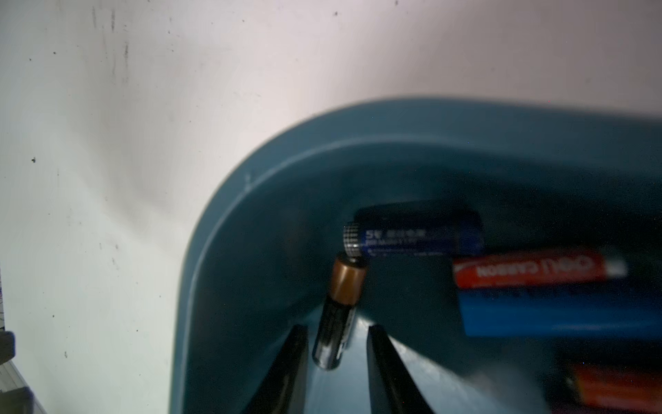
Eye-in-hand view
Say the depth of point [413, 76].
8.5 cm
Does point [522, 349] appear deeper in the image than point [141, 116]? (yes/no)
no
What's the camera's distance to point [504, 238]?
7.9 cm
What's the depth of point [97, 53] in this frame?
16.3 cm
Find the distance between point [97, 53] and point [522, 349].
28.6 cm
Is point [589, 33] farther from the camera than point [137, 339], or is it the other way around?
point [137, 339]
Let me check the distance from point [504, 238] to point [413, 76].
6.2 cm
